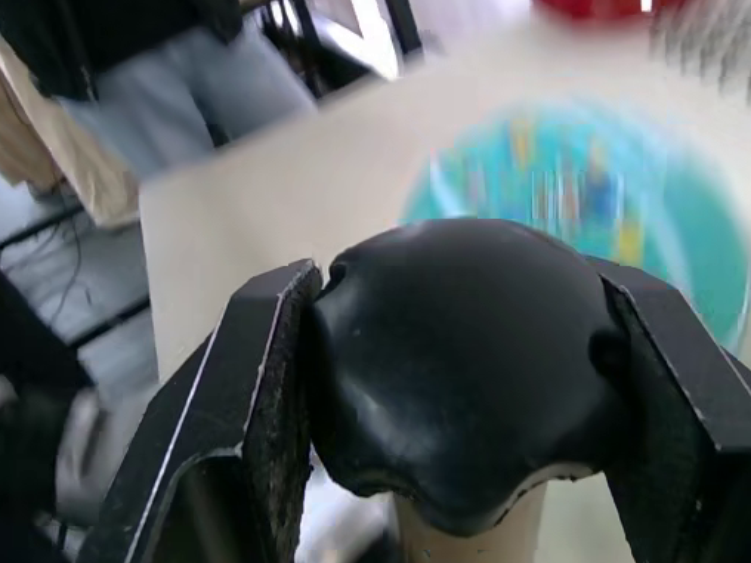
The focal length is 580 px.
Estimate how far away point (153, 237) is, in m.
0.683
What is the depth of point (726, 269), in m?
0.228
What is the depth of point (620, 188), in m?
0.227
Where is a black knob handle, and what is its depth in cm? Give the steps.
Position in the image: (466, 334)
Endpoints: (309, 389), (614, 364)
Apparent span = √((614 - 309)² + (389 - 364)²) = 306 px
Physical span ≈ 4.0 cm
Depth = focal length × physical span / apparent span = 580 × 4.0 / 306 = 7.6 cm
